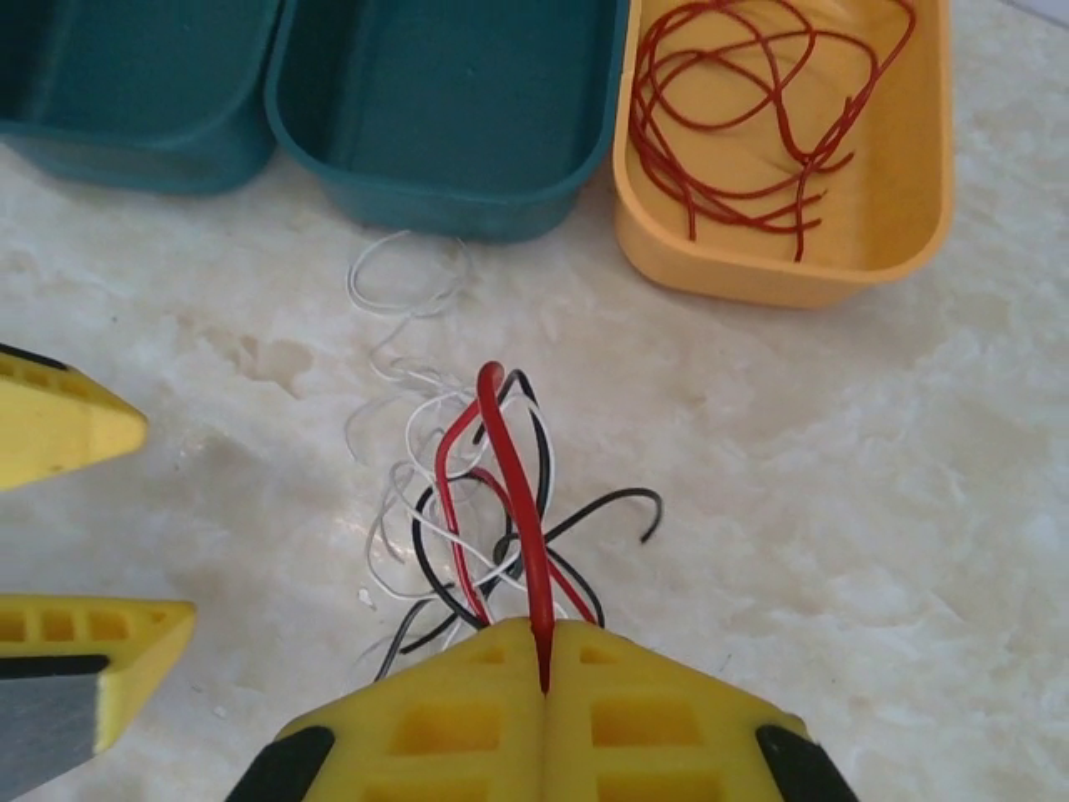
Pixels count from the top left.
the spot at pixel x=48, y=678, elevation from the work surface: 16.4 centimetres.
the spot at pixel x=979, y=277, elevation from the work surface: 0.0 centimetres.
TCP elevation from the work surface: 23.2 centimetres.
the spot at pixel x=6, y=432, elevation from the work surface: 9.4 centimetres.
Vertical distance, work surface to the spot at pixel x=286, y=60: 6.5 centimetres.
